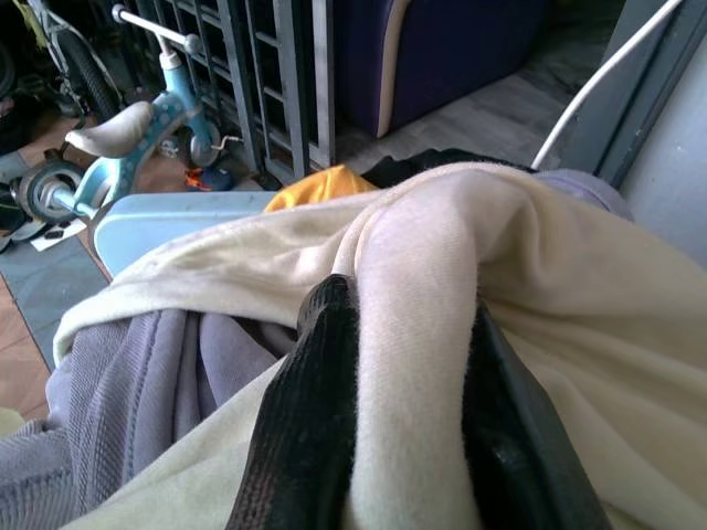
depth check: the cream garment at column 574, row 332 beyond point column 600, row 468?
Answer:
Yes
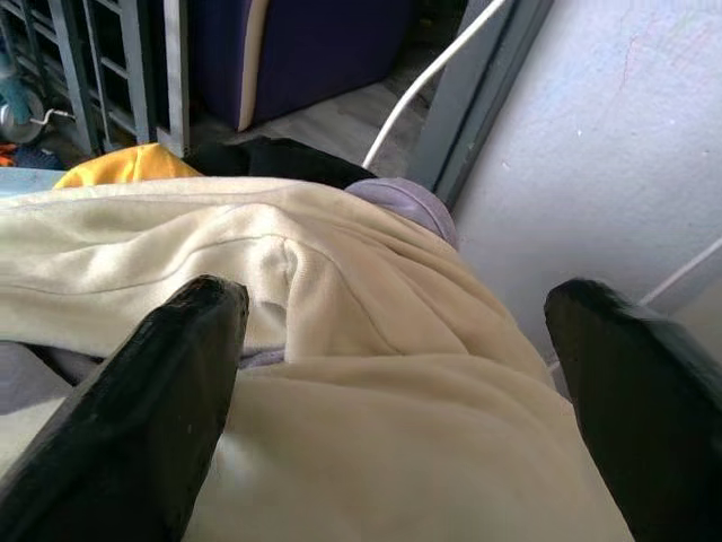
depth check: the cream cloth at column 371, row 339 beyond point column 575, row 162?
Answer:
No
